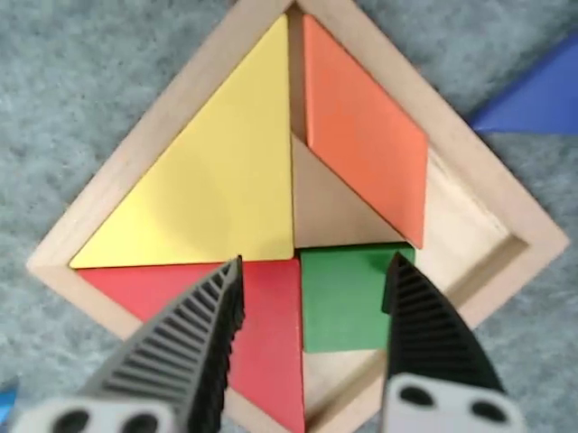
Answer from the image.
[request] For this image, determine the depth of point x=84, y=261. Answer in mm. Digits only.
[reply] 120
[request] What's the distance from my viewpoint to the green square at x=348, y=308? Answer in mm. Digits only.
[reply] 124
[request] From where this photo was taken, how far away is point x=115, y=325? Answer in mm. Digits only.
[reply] 129
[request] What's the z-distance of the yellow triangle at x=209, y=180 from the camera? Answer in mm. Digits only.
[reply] 111
